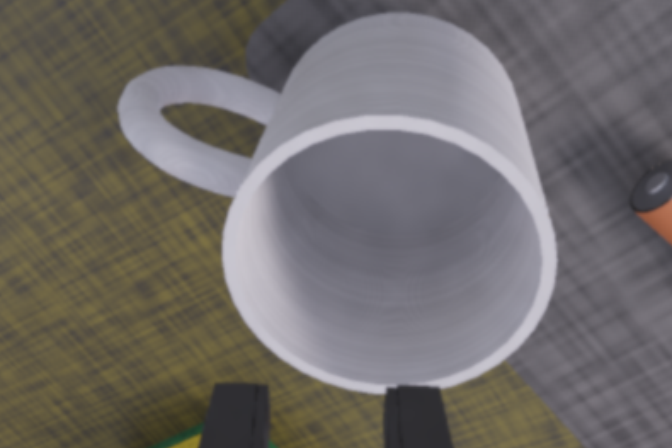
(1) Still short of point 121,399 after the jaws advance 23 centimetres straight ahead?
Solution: no
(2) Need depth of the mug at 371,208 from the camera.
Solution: roughly 24.9 centimetres
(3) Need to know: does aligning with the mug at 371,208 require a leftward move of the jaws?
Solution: no
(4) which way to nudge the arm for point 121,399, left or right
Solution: left
